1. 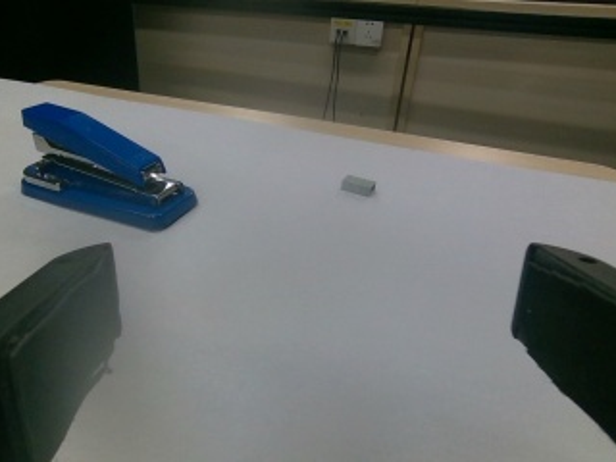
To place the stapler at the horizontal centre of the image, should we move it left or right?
right
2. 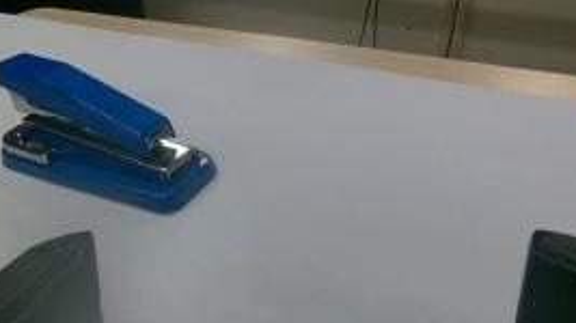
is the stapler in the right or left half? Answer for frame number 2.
left
